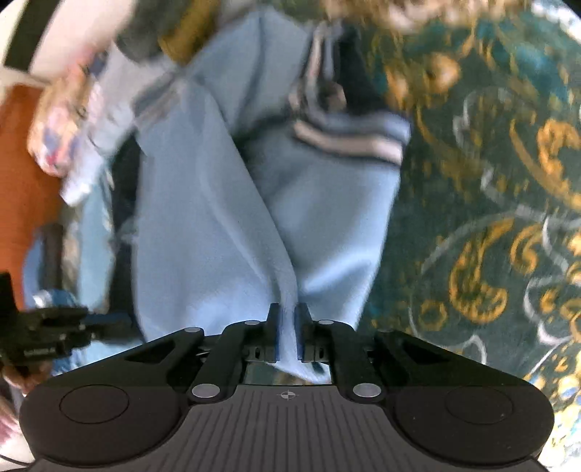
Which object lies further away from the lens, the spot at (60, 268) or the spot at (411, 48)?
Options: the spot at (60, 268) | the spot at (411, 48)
the spot at (60, 268)
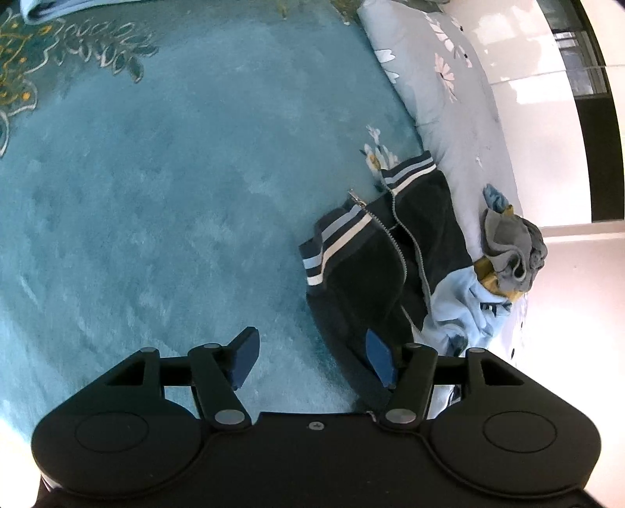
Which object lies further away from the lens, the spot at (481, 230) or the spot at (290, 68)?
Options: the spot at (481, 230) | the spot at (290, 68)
the spot at (481, 230)
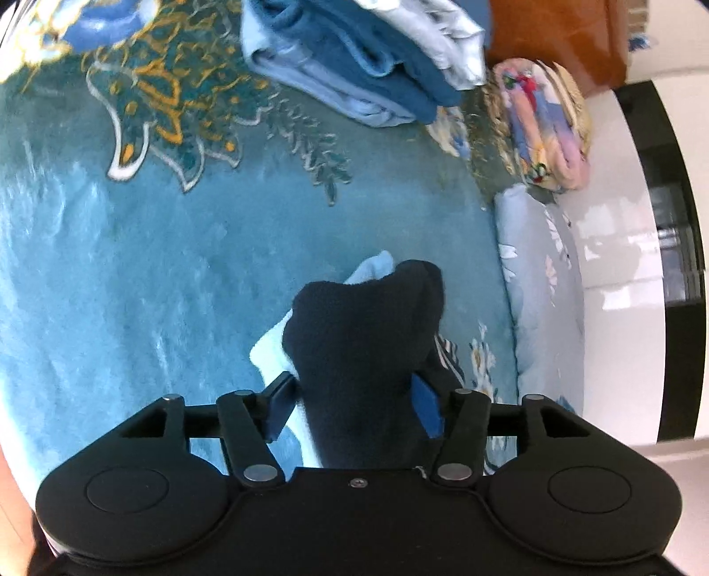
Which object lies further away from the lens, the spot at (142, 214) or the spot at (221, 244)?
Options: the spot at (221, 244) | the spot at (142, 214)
the spot at (221, 244)
